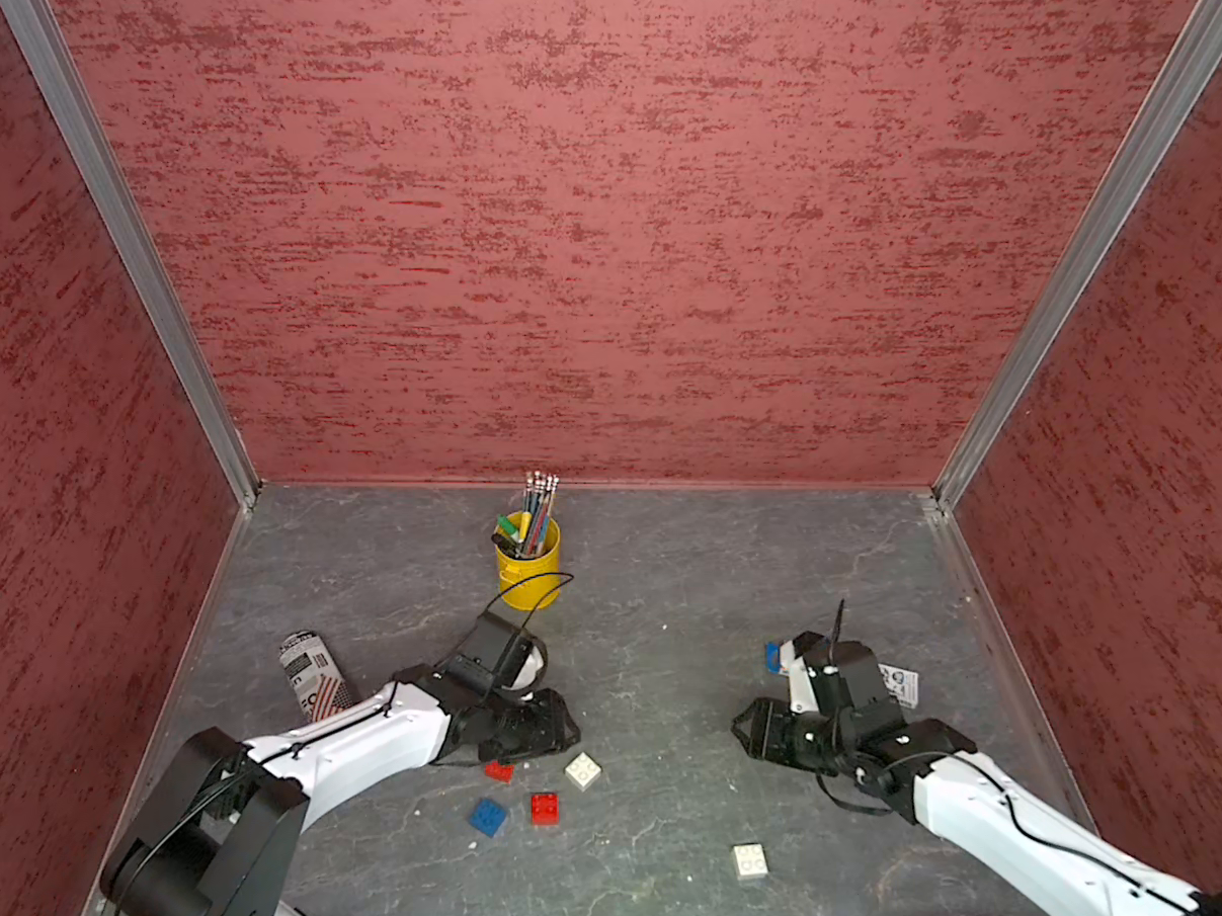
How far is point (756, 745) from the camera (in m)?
0.77
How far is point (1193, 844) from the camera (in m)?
0.79
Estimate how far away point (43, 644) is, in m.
0.78
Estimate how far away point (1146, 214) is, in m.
0.85
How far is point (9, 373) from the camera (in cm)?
73.8
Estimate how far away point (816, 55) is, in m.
0.77
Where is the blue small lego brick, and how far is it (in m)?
(487, 816), 0.873 m
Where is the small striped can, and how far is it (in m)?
(317, 680), 0.962 m
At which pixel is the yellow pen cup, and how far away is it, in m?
(530, 585), 1.021 m
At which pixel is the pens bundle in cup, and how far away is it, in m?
(522, 535), 1.018 m
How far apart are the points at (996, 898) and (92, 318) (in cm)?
124.3
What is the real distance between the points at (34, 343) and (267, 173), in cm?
32.3
